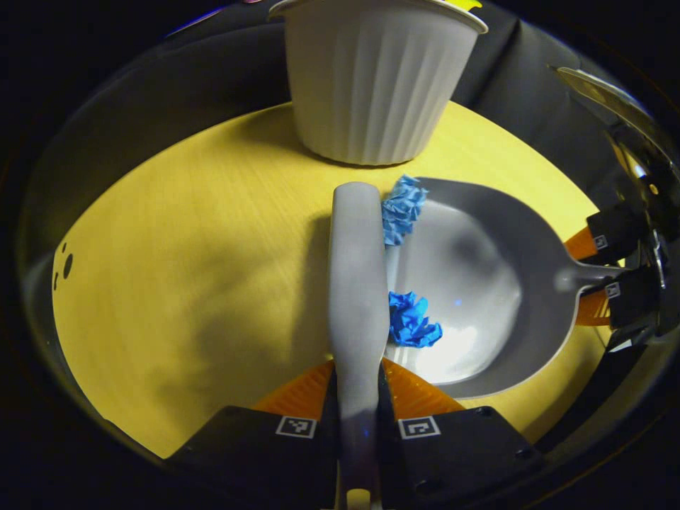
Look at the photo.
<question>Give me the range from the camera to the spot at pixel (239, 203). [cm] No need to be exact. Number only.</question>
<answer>23</answer>
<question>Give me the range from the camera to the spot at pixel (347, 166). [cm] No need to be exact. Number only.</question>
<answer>25</answer>
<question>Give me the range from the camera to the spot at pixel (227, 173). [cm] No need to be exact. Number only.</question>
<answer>25</answer>
